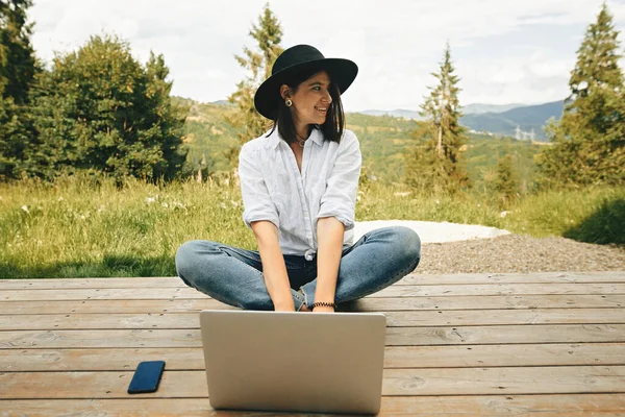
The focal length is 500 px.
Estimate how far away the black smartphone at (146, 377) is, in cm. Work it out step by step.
Edge pixels: (128, 393), (164, 361)
Actual span across the view ~ 12.9 cm
Apparent span = sqrt((164 - 128)**2 + (393 - 361)**2) = 48 px
Depth = focal length * actual span / apparent span = 500 * 12.9 / 48 = 134.4 cm
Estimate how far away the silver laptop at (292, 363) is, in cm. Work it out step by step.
Edge pixels: (204, 361), (383, 364)
Actual span across the view ~ 37.2 cm
Apparent span = sqrt((383 - 204)**2 + (364 - 361)**2) = 179 px
Depth = focal length * actual span / apparent span = 500 * 37.2 / 179 = 103.9 cm
